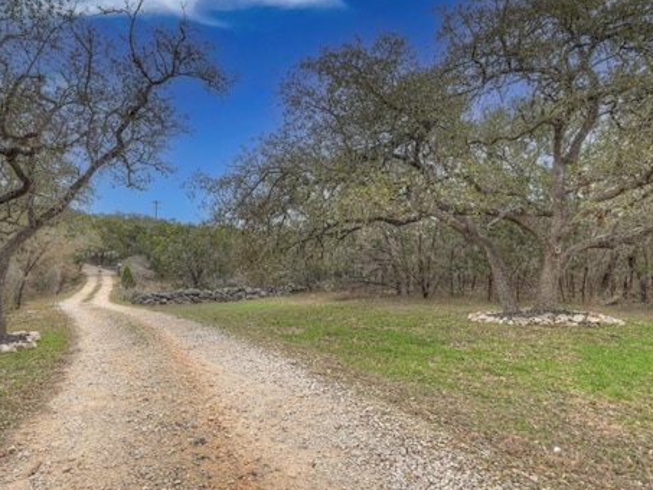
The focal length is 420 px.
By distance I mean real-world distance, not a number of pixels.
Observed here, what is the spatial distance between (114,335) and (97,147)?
519 centimetres

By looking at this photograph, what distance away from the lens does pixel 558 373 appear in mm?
7391

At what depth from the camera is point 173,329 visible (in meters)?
12.2

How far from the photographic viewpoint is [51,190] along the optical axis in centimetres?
1135

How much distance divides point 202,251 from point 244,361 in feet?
76.0

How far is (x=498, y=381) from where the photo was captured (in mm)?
6927

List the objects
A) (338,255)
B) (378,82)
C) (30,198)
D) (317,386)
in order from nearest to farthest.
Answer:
(317,386), (30,198), (378,82), (338,255)

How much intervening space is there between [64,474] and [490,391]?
5.56 meters

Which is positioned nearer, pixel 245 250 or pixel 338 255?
pixel 245 250

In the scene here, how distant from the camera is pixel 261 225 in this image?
13.0 meters

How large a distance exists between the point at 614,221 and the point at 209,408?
12084 millimetres

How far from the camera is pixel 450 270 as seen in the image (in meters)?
23.4

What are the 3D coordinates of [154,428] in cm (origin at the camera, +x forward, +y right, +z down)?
(475, -204, 218)

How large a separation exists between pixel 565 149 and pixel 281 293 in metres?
19.3

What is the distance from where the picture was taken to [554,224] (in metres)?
13.8

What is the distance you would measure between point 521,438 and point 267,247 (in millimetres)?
9366

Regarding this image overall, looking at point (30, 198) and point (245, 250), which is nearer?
point (30, 198)

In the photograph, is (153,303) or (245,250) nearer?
(245,250)

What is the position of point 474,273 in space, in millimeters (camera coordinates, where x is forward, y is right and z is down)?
(23204, 7755, 1497)

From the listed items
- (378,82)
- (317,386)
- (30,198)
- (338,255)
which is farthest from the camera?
(338,255)

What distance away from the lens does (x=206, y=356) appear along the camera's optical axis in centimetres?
845

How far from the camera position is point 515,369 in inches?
300

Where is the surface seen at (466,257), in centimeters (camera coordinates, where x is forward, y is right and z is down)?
(2281, 719, 64)
